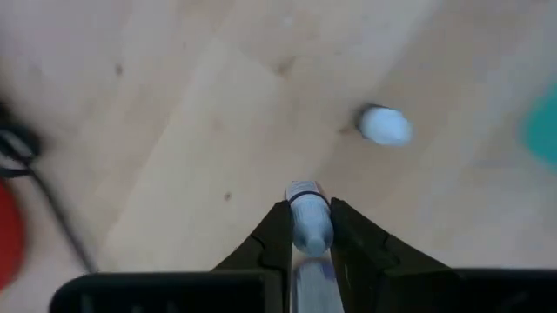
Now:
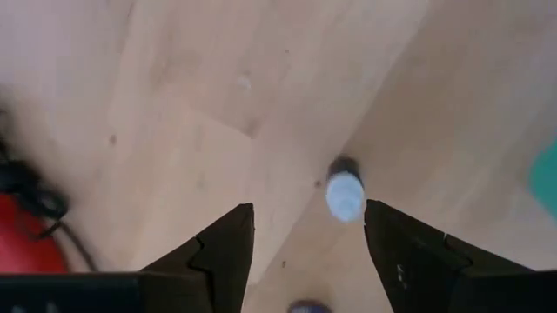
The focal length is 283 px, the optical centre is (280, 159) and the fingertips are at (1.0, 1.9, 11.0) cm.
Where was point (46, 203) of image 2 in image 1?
[11, 141]
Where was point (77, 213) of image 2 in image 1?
[52, 160]
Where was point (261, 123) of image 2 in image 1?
[293, 66]
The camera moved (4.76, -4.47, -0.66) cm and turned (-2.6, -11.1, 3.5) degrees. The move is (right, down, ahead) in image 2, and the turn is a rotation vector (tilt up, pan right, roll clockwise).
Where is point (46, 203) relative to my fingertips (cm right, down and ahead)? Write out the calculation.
Same point in image 1: (11, 141)
Lens distortion: small
With the camera's turn undone = (11, 141) rotated by (2.6, 11.1, -3.5) degrees = (99, 144)
Parallax in y = 144 - 203 = -59 px
Pixels from centre = 144 - 159 = -15 px
Depth = (focal length * move down - pixels from centre * move ahead) / parallax = (283 * (-4.47) - (-15) * (-0.66)) / (-59) = (-1265.01 - 9.9) / (-59) = -1274.91 / (-59) = 21.6 cm
Right of the camera ≈ -18.2 cm
Down from the camera ≈ 3.4 cm
From the fingertips = (right, down, depth) - fingertips = (-18.2, 3.4, 21.6) - (1.0, 1.9, 11.0) = (-19.2, 1.5, 10.6) cm
Between the fingers? no
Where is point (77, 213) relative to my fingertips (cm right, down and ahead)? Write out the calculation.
Same point in image 1: (52, 160)
Lens distortion: small
With the camera's turn undone = (52, 160) rotated by (2.6, 11.1, -3.5) degrees = (131, 158)
Parallax in y = 158 - 213 = -55 px
Pixels from centre = 158 - 159 = -1 px
Depth = (focal length * move down - pixels from centre * move ahead) / parallax = (283 * (-4.47) - (-1) * (-0.66)) / (-55) = (-1265.01 - 0.66) / (-55) = -1265.67 / (-55) = 23.0 cm
Right of the camera ≈ -16.8 cm
Down from the camera ≈ 4.5 cm
From the fingertips = (right, down, depth) - fingertips = (-16.8, 4.5, 23.0) - (1.0, 1.9, 11.0) = (-17.8, 2.6, 12.0) cm
Between the fingers? no
